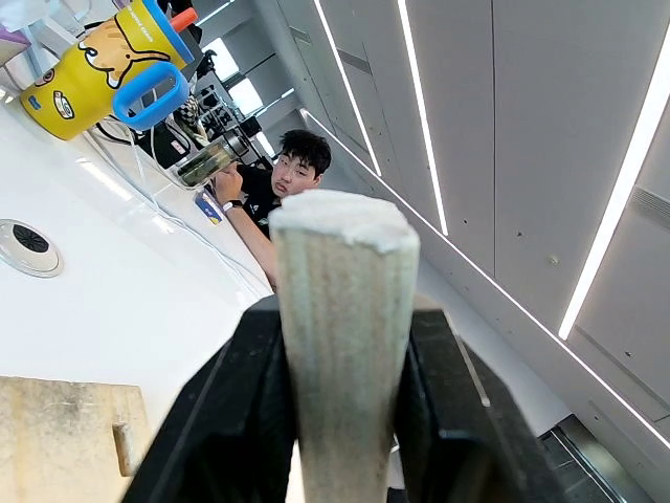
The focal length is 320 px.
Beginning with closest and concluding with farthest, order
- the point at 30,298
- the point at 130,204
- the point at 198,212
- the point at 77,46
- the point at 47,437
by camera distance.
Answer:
the point at 47,437 < the point at 30,298 < the point at 77,46 < the point at 130,204 < the point at 198,212

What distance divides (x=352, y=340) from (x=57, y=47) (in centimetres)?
68.9

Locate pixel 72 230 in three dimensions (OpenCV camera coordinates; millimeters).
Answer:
(-285, -47, 336)

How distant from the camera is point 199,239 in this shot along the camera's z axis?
2.186ft

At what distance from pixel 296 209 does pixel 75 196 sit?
44.6cm

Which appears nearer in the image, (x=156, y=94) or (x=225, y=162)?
(x=156, y=94)

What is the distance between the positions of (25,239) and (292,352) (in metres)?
0.332

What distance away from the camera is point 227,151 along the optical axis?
2.609 ft

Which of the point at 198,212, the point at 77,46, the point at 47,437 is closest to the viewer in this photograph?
the point at 47,437

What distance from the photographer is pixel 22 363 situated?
209mm

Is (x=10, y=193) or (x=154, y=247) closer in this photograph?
(x=10, y=193)

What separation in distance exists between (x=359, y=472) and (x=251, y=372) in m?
0.040

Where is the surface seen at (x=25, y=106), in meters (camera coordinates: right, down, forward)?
(-0.391, -0.208, 0.384)

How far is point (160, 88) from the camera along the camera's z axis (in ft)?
1.356

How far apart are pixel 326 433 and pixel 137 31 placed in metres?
0.514

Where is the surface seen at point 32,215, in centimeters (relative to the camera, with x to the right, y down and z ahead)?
(-29.1, -5.6, 29.7)

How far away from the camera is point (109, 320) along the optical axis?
304 mm

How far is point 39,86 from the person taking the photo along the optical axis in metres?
0.383

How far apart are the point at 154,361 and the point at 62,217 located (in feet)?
0.590

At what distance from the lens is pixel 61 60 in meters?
0.383

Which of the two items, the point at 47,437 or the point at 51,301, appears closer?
the point at 47,437

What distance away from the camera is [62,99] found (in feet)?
1.280

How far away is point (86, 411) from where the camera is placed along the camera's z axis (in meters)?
0.204
